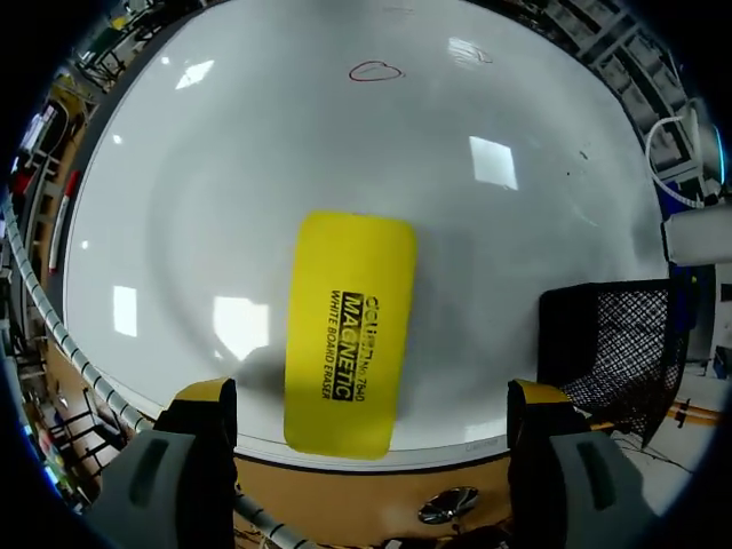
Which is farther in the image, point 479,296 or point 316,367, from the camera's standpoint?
point 479,296

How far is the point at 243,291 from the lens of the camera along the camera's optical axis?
116mm

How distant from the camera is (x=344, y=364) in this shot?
93 millimetres

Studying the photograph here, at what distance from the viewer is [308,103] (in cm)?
12.5

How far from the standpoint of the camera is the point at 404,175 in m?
0.127

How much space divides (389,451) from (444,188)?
0.522ft

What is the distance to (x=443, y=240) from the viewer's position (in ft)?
0.416

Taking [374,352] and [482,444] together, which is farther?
[482,444]

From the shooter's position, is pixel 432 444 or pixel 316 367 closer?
pixel 316 367

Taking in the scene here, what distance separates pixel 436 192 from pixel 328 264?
7.7cm

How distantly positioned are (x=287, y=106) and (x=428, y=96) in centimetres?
9.9

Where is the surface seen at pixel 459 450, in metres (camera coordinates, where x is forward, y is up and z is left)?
(0.121, -0.110, -0.056)

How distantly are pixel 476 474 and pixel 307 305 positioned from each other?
0.566ft

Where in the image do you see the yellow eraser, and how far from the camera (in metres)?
(349, 332), 0.094 metres

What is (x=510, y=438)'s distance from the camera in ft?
0.216

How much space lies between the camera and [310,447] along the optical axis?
89 mm

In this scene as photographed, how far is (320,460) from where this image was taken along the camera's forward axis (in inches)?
4.47

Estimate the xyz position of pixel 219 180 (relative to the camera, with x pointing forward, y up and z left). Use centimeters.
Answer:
(11.8, 6.2, 9.5)
